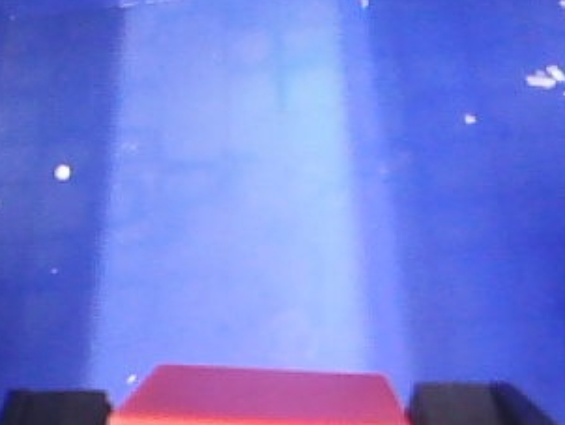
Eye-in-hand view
Depth of the spot at 519,113 from the viewer in mm? Digits only. 447
Depth of the spot at 545,336 from the viewer in mm? Digits only. 379
Depth of the spot at 384,212 from the viewer in mm? Digits only. 422
